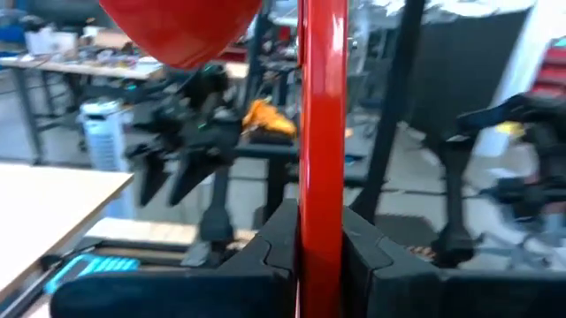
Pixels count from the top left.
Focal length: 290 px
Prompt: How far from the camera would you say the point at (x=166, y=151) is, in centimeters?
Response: ~44.0 cm

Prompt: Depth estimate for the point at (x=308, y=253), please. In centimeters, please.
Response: ~7.3 cm

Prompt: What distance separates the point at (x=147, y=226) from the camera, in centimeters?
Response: ~91.8 cm

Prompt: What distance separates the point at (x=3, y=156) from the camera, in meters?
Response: ~2.706 m

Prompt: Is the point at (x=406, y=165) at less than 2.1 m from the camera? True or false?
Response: false

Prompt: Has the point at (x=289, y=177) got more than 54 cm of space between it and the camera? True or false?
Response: true

